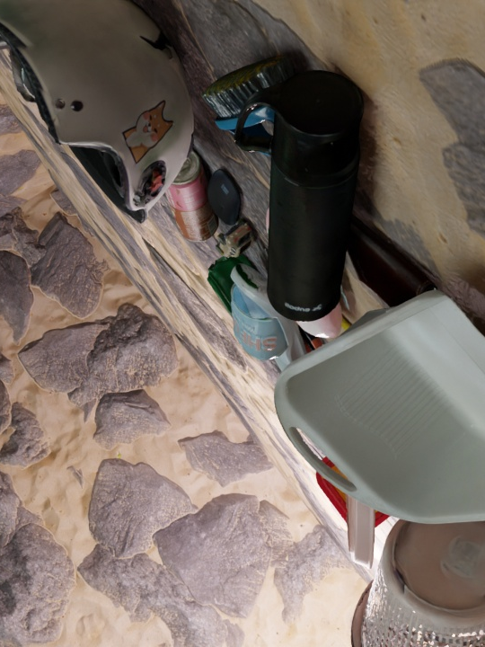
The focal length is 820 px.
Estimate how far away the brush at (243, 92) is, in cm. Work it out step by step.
Edge pixels: (281, 54), (250, 150)
Physical span parallel to the image plane ≈ 8.1 cm
Span in pixels = √((281 - 250)² + (150 - 54)²) = 101 px
Distance from the camera = focal length · physical span / span in pixels = 820 · 8.1 / 101 = 65.8 cm
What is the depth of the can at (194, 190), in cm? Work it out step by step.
Edge pixels: (190, 151), (210, 237)
Physical span parallel to the image plane ≈ 11.8 cm
Span in pixels = √((210 - 190)² + (237 - 151)²) = 88 px
Distance from the camera = focal length · physical span / span in pixels = 820 · 11.8 / 88 = 110.0 cm
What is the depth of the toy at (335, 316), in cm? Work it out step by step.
Edge pixels: (265, 225), (343, 330)
Physical span parallel to the image plane ≈ 14.0 cm
Span in pixels = √((343 - 265)² + (330 - 225)²) = 131 px
Distance from the camera = focal length · physical span / span in pixels = 820 · 14.0 / 131 = 87.6 cm
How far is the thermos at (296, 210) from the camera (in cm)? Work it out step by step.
Edge pixels: (309, 69), (287, 318)
Physical span parallel to the image plane ≈ 19.8 cm
Span in pixels = √((309 - 287)² + (318 - 69)²) = 250 px
Distance from the camera = focal length · physical span / span in pixels = 820 · 19.8 / 250 = 64.9 cm
